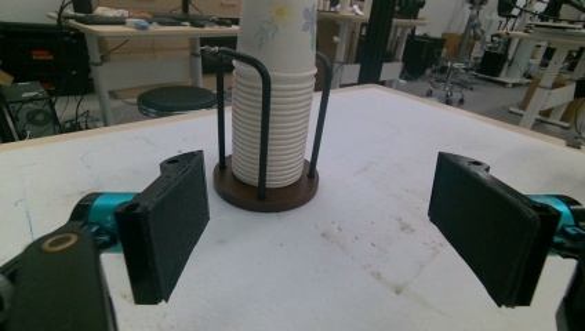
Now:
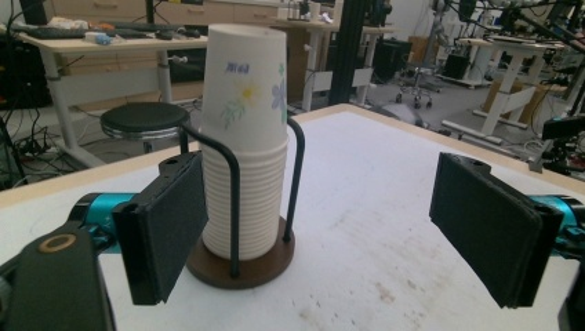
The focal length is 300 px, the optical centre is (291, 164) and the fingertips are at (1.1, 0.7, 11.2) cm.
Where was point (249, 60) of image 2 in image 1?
out of view
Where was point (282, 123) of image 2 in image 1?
[311, 49]
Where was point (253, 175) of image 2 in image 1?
[282, 97]
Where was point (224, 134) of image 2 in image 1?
[258, 53]
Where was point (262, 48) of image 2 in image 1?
out of view
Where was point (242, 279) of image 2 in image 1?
[268, 201]
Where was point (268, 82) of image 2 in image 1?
[300, 3]
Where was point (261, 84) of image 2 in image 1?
[293, 5]
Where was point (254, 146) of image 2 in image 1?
[285, 67]
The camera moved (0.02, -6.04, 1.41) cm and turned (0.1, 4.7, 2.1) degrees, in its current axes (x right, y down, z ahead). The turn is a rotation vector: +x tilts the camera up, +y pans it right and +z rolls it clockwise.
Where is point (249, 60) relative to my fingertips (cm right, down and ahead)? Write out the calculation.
In image 1: out of view, so can't triangulate
Depth: about 18.9 cm
Right of the camera = (x - centre x) * depth / focal length = (249 - 291) * 18.9 / 300 = -2.6 cm
Down from the camera = (y - centre y) * depth / focal length = (60 - 164) * 18.9 / 300 = -6.6 cm
From the fingertips = (right, down, depth) - fingertips = (-2.6, -6.6, 18.9) - (1.1, 0.7, 11.2) = (-3.7, -7.3, 7.7) cm
Is that point where the fingertips would close? no
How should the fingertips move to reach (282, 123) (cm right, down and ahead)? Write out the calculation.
In image 1: (311, 49)
Lens distortion: small
Without the rotation = (311, 49) rotated by (-0.1, -4.7, -2.1) degrees = (282, 50)
Shift in y = 50 - 123 = -73 px
Pixels from centre = 50 - 164 = -114 px
Depth = (focal length * move down - pixels from centre * move ahead) / shift = (300 * (-6.04) - (-114) * 1.41) / (-73) = (-1812 - (-160.74)) / (-73) = -1651.26 / (-73) = 22.6 cm
Right of the camera = (x - centre x) * depth / focal length = (282 - 291) * 22.6 / 300 = -0.7 cm
Down from the camera = (y - centre y) * depth / focal length = (123 - 164) * 22.6 / 300 = -3.1 cm
From the fingertips = (right, down, depth) - fingertips = (-0.7, -3.1, 22.6) - (1.1, 0.7, 11.2) = (-1.8, -3.8, 11.4) cm
Is that point where the fingertips would close? no
